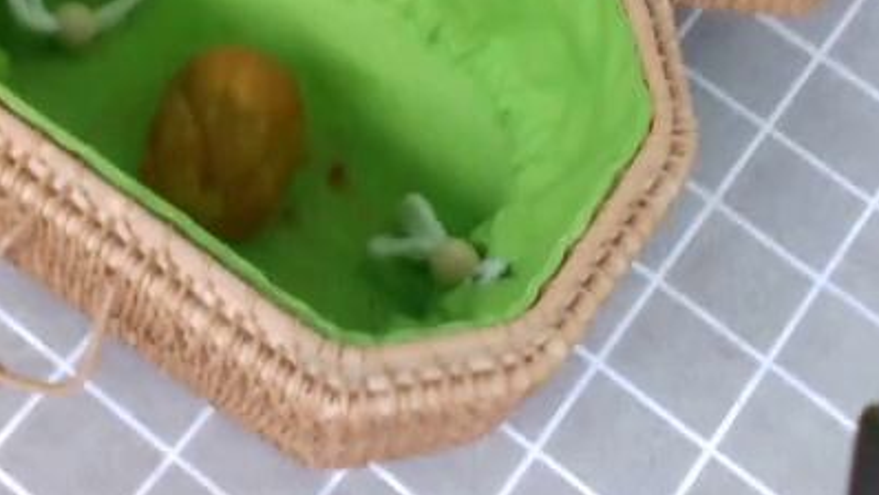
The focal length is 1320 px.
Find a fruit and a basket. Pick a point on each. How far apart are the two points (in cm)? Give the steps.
Fruit: pixel (226, 140), depth ~ 46.6 cm
Basket: pixel (1, 180), depth ~ 39.6 cm
Difference across the image ~ 5.8 cm
Depth difference = 46.6 - 39.6 = 7.0 cm
Total distance = sqrt(difference across the image**2 + depth difference**2) = sqrt(5.8**2 + 7.0**2) = 9.1 cm
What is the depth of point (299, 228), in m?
0.496
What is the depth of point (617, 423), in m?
0.494
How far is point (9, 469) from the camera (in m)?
0.452
